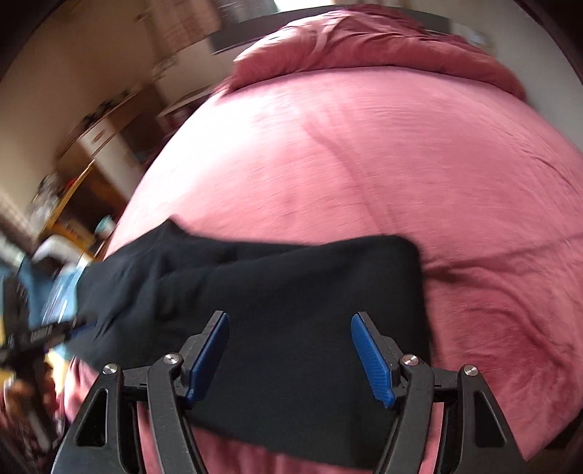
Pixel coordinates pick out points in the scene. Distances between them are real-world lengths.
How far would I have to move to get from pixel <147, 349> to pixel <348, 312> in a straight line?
21.8 cm
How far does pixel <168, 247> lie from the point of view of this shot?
25.3 cm
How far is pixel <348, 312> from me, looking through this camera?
16.3 cm
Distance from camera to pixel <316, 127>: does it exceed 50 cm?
nope
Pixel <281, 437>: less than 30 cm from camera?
yep
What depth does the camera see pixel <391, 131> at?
34.2 cm
